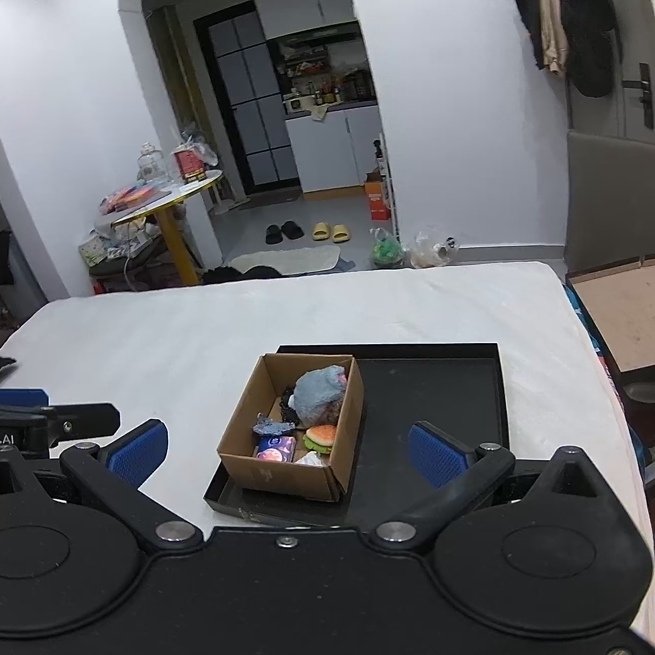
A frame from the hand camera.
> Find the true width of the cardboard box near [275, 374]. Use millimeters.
159
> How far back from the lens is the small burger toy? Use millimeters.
463
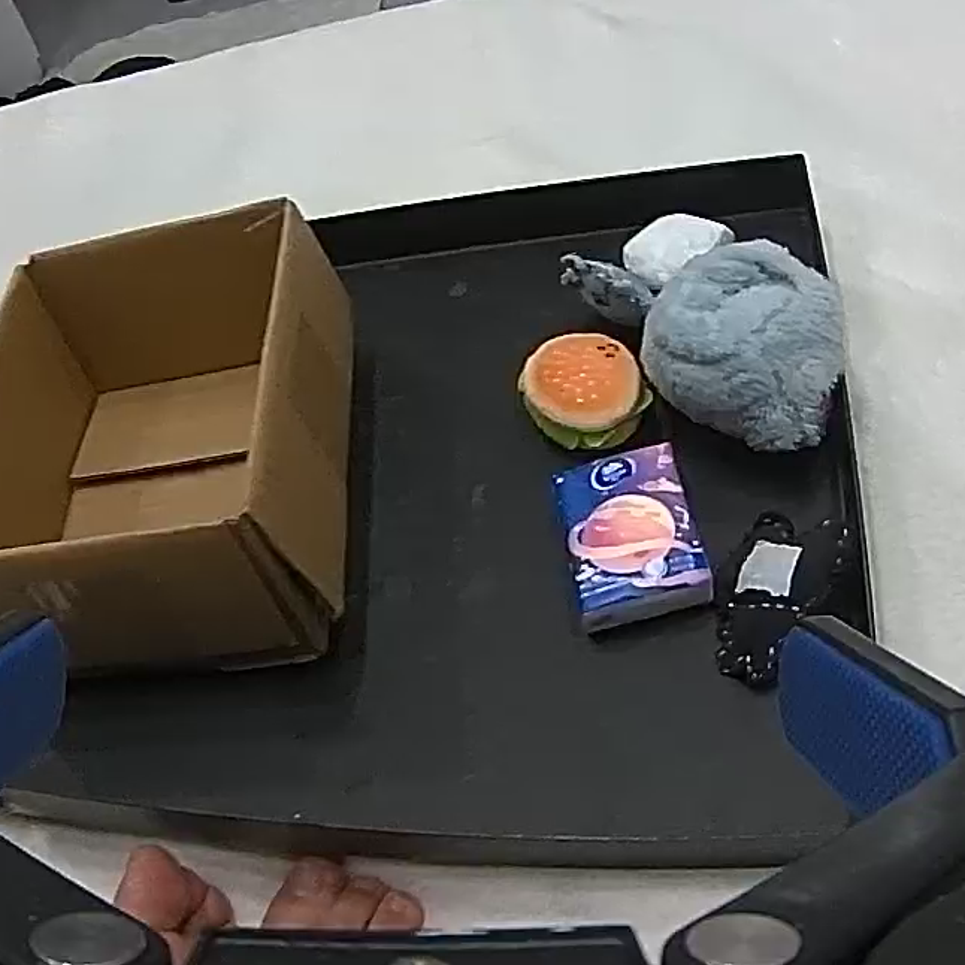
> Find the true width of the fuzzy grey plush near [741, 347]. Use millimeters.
75
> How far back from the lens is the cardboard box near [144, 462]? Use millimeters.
496
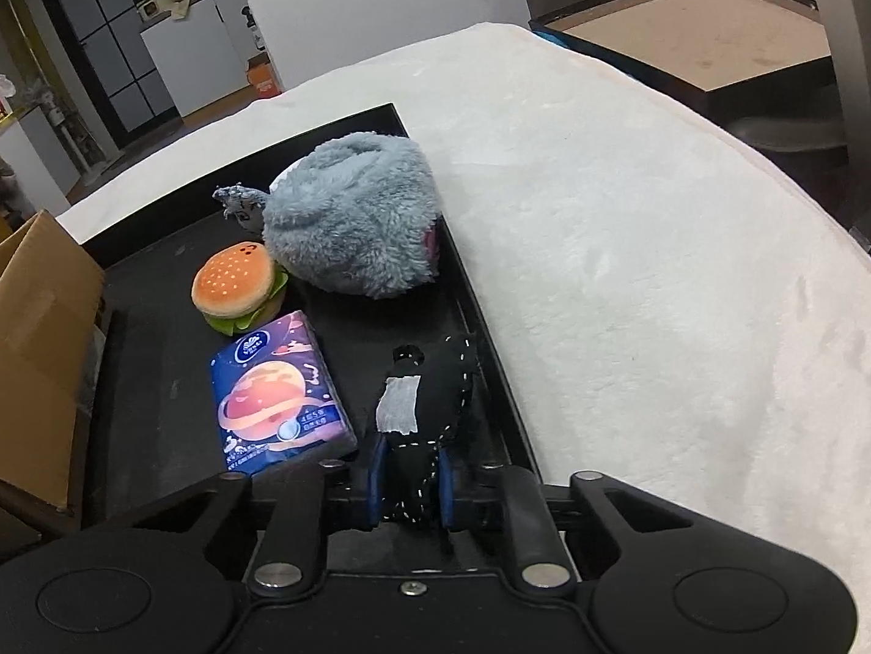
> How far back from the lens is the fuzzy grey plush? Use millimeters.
160
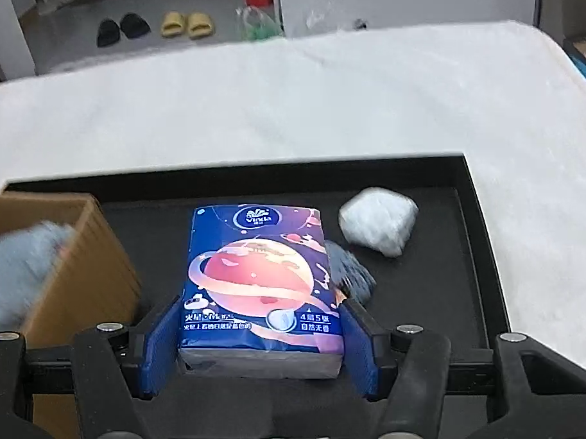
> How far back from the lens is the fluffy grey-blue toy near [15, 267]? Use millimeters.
223
